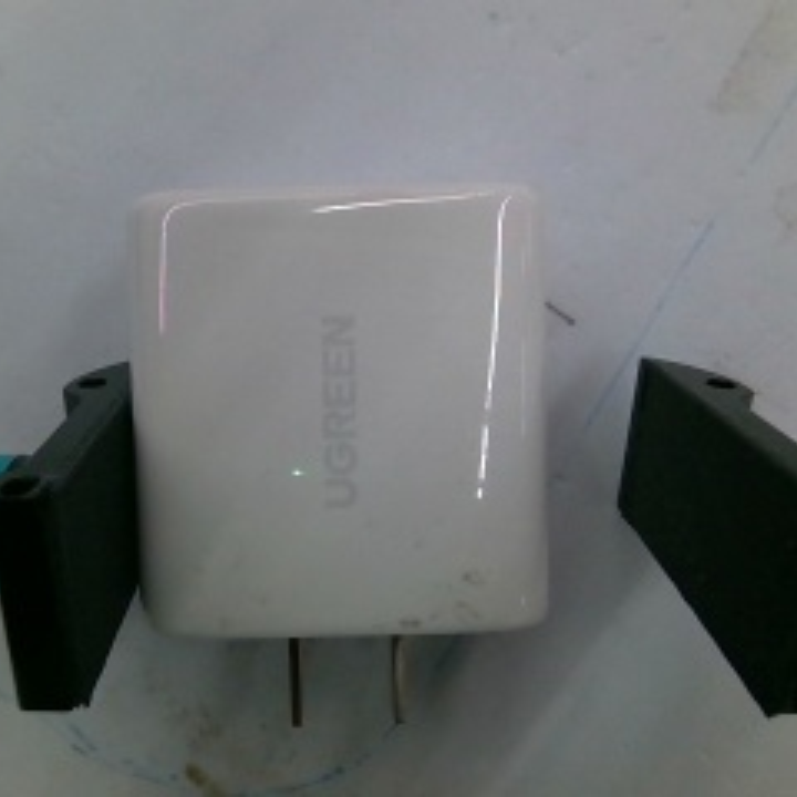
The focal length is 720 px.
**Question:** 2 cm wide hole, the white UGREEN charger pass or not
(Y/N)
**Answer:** N

